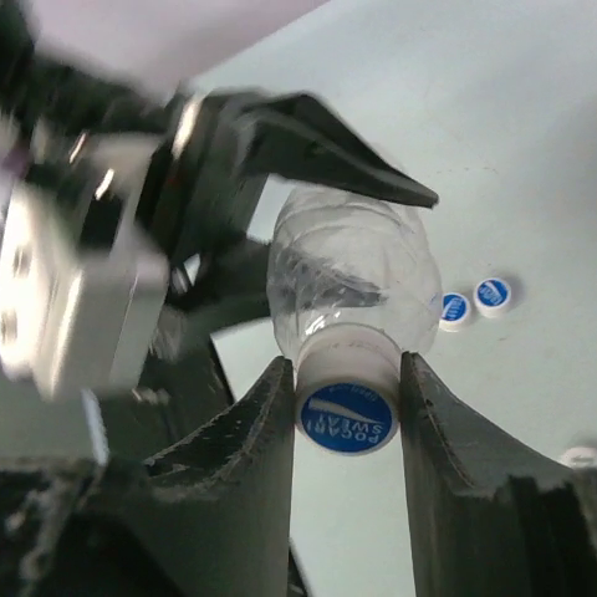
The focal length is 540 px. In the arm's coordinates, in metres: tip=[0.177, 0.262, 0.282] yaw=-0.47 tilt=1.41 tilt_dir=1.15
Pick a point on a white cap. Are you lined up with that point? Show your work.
White cap: at (348, 370)
Spot straight below the gripper: (348, 363)
Error right in the image ≈ 0.004 m
Error up in the image ≈ -0.006 m
Image right, in the arm's axes = (cos(yaw), sin(yaw)) = (cos(-0.47), sin(-0.47)) = (0.892, -0.453)
Image up, in the arm's axes = (-sin(yaw), cos(yaw)) = (0.453, 0.892)
Move = error right · image right + error up · image up = 0.004 · (0.892, -0.453) + (-0.006) · (0.453, 0.892) = (0.001, -0.007) m
Goal = tip + move = (0.177, 0.262) + (0.001, -0.007) = (0.178, 0.255) m
Length of the move = √(0.001² + (-0.007)²) = 0.007 m
Lined up (within 0.02 m)? 0.007 < 0.02, so yes
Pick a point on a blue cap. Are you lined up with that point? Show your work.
Blue cap: at (348, 422)
Spot straight below the gripper: (348, 363)
Error right in the image ≈ 0.001 m
Error up in the image ≈ -0.017 m
Image right, in the arm's axes = (cos(yaw), sin(yaw)) = (cos(-0.47), sin(-0.47)) = (0.892, -0.453)
Image up, in the arm's axes = (-sin(yaw), cos(yaw)) = (0.453, 0.892)
Move = error right · image right + error up · image up = 0.001 · (0.892, -0.453) + (-0.017) · (0.453, 0.892) = (-0.007, -0.016) m
Goal = tip + move = (0.177, 0.262) + (-0.007, -0.016) = (0.170, 0.246) m
Length of the move = √((-0.007)² + (-0.016)²) = 0.017 m
Lined up (within 0.02 m)? 0.017 < 0.02, so yes
